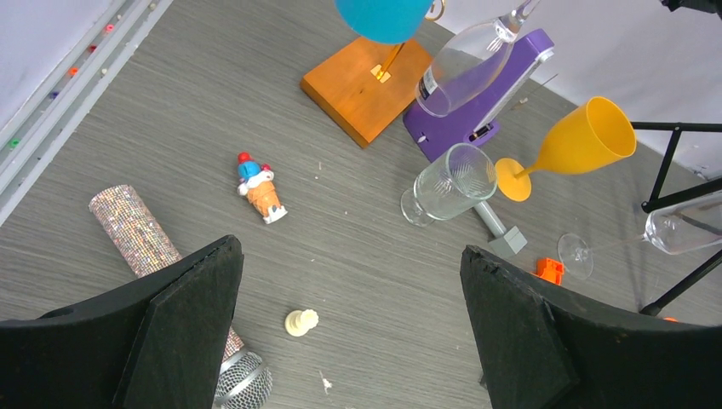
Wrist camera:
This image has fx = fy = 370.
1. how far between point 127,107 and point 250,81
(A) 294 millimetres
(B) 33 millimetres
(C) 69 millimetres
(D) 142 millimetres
D
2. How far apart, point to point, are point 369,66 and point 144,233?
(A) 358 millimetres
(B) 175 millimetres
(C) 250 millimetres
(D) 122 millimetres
A
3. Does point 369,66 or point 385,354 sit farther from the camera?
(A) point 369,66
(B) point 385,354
A
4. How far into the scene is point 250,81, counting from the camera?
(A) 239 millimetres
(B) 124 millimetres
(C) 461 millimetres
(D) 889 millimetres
C
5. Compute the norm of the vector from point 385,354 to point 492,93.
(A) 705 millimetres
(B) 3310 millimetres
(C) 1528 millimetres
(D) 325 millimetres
D
